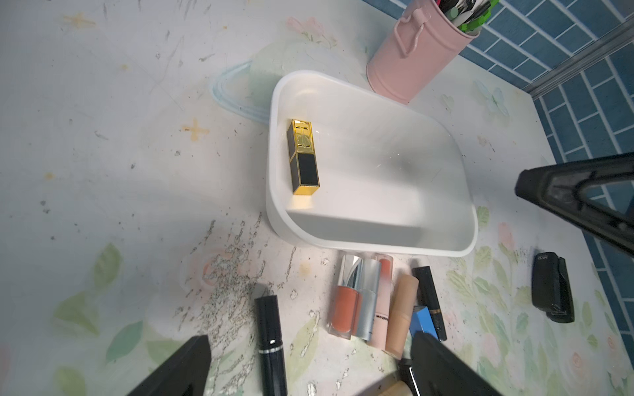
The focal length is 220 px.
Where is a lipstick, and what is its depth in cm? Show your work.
Pixel: (269, 329)
Edge pixels: (258, 347), (282, 345)
Apparent size = √((282 − 258)² + (347 − 345)²) = 24 px
True size ≈ 1.9 cm
Depth = focal length × true size ÷ apparent size = 220 × 1.9 ÷ 24 = 17.4 cm
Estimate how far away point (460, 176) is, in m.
0.276
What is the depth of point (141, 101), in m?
0.209
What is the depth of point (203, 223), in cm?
20.2
